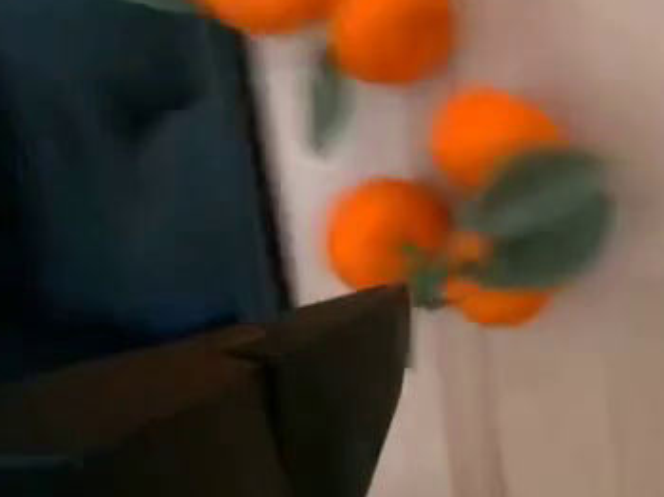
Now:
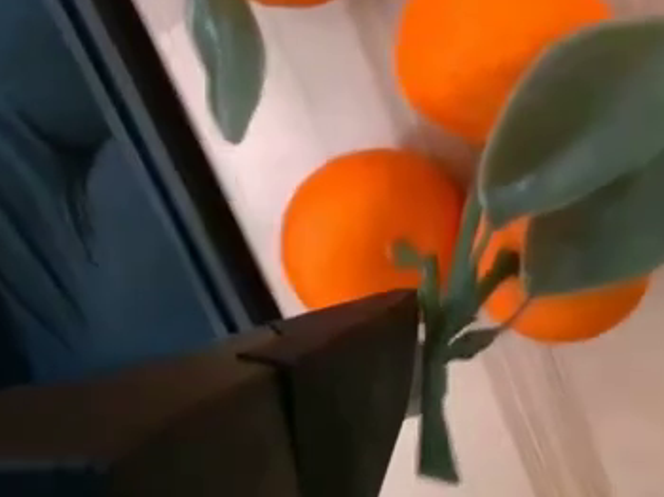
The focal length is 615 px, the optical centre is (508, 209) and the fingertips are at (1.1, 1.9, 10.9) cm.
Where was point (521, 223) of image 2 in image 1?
[482, 243]
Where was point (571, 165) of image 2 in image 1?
[517, 216]
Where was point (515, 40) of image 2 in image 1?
[499, 139]
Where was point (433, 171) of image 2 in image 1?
[432, 201]
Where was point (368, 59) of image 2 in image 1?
[406, 124]
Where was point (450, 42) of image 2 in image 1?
[462, 130]
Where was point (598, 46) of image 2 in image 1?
[546, 160]
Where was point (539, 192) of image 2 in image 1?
[496, 228]
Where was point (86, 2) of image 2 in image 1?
[223, 49]
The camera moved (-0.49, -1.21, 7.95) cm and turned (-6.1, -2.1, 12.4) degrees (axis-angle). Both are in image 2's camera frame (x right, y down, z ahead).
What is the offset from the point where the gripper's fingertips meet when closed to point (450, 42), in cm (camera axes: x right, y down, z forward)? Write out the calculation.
Match in image 1: (462, 130)
Lens distortion: small
Corrected for the turn = (462, 130) rotated by (6.1, 2.1, -12.4) degrees = (461, 73)
Shift in y = 73 - 42 = 31 px
Pixels from centre = 73 - 209 = -136 px
Depth = (focal length * move down - pixels from centre * move ahead) / shift = (615 * (-1.21) - (-136) * 7.95) / 31 = (-744.15 - (-1081.2)) / 31 = 337.05 / 31 = 10.9 cm
Right of the camera = (x - centre x) * depth / focal length = (450 - 508) * 10.9 / 615 = -1.0 cm
Down from the camera = (y - centre y) * depth / focal length = (42 - 209) * 10.9 / 615 = -3.0 cm
From the fingertips = (right, down, depth) - fingertips = (-1.0, -3.0, 10.9) - (1.1, 1.9, 10.9) = (-2.1, -4.9, 0.0) cm
Between the fingers? no
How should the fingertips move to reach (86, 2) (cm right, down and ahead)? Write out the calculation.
Match in image 1: (223, 49)
Lens distortion: small
Corrected for the turn = (223, 49) rotated by (6.1, 2.1, -12.4) degrees = (207, 45)
Shift in x = 207 - 86 = 121 px
Pixels from centre = 207 - 508 = -301 px
Depth = (focal length * move right - pixels from centre * move ahead) / shift = (615 * (-0.49) - (-301) * 7.95) / 121 = (-301.35 - (-2392.95)) / 121 = 2091.6 / 121 = 17.3 cm
Right of the camera ≈ -12.1 cm
Down from the camera ≈ -5.9 cm
From the fingertips = (right, down, depth) - fingertips = (-12.1, -5.9, 17.3) - (1.1, 1.9, 10.9) = (-13.2, -7.8, 6.4) cm
Between the fingers? no
